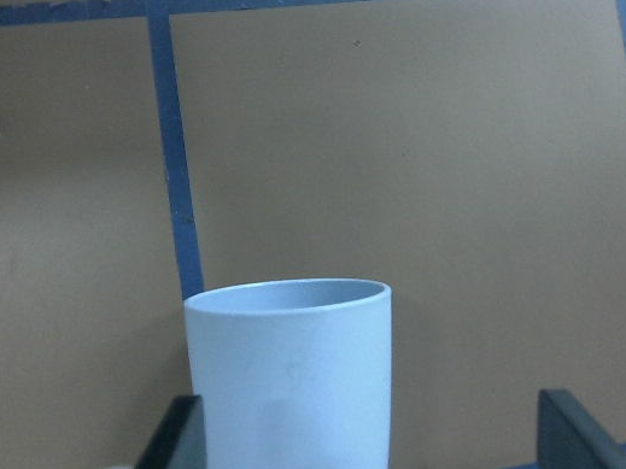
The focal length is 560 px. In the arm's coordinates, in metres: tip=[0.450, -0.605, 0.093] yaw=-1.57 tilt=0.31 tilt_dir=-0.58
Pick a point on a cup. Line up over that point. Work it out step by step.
Cup: pixel (290, 355)
Going straight down, the gripper lands at: (350, 392)
Error right in the image ~ -0.020 m
Error up in the image ~ 0.013 m
Image right, in the arm's axes = (cos(yaw), sin(yaw)) = (cos(-1.57), sin(-1.57)) = (0.001, -1.000)
Image up, in the arm's axes = (-sin(yaw), cos(yaw)) = (1.000, 0.001)
Move = error right * image right + error up * image up = -0.020 * (0.001, -1.000) + 0.013 * (1.000, 0.001) = (0.013, 0.020) m
Goal = tip + move = (0.450, -0.605) + (0.013, 0.020) = (0.463, -0.585) m
Distance to move = sqrt(0.013**2 + 0.020**2) = 0.024 m
Lined up already (within 0.02 m)? 0.024 >= 0.02, so no
